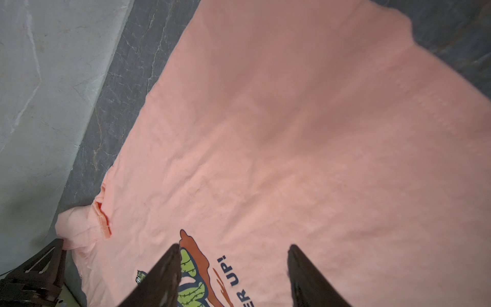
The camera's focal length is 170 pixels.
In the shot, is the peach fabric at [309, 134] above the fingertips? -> Yes.
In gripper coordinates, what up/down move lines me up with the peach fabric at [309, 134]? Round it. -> Up 4 cm.
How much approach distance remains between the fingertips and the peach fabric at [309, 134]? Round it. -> 7 cm.
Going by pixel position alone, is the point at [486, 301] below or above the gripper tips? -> Below.
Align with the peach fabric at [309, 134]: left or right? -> Right.
